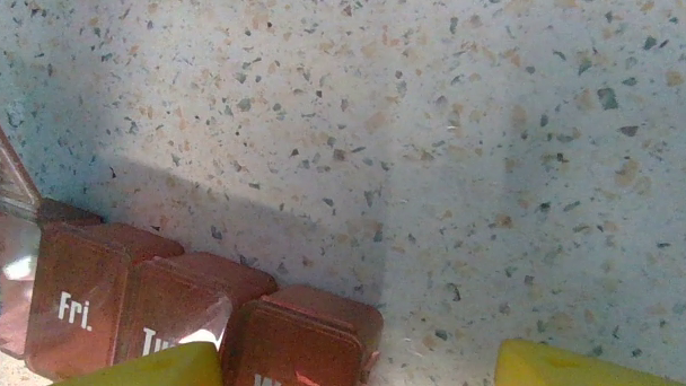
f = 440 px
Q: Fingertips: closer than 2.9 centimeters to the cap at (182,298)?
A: nope
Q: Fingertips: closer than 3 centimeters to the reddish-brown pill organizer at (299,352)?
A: yep
